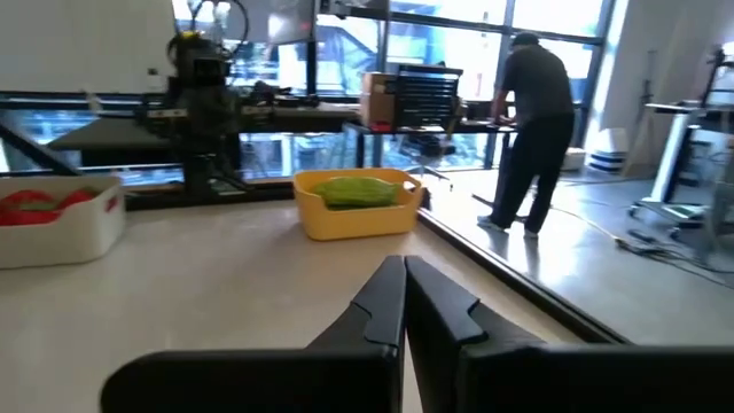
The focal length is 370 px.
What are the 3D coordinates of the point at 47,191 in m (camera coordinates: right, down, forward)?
(-0.479, -0.025, 0.543)

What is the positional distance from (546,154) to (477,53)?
215.3cm

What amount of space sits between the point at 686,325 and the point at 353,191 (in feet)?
7.105

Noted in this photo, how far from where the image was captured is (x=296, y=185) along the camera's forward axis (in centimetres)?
57.7

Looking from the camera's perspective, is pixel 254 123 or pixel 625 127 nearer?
pixel 254 123

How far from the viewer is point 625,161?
5059 mm

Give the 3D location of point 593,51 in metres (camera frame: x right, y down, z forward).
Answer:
(2.934, -2.082, 4.902)

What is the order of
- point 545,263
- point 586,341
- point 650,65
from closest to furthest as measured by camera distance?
point 586,341, point 545,263, point 650,65

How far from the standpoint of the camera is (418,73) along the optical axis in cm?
249.4

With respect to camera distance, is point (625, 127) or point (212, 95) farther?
point (625, 127)

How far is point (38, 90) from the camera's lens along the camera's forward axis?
2.596 metres

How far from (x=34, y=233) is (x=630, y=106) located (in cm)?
611.7

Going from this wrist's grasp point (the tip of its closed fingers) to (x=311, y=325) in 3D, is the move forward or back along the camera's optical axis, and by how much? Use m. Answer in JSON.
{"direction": "forward", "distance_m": 0.271}

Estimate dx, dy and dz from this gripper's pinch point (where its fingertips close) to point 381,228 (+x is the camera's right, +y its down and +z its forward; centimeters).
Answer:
(0.3, 1.5, 48.6)

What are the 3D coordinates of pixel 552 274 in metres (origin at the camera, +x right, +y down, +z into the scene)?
(1.141, 0.425, 2.356)

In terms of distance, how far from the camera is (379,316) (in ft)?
0.225

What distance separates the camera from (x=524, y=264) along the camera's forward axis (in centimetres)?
248.4

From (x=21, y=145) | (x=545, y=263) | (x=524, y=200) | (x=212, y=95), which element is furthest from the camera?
(x=524, y=200)

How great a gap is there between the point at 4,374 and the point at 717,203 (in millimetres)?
3518

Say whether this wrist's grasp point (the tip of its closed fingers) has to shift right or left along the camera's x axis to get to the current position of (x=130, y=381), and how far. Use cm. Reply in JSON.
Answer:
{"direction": "left", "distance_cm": 3.4}

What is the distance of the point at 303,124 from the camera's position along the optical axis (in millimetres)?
1101

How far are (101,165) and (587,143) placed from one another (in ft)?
18.770

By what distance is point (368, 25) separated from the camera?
3754 mm

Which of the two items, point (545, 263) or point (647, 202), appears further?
point (647, 202)

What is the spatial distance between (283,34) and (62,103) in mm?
2432

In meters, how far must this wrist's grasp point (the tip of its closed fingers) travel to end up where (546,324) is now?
0.356

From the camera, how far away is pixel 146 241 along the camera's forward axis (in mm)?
546
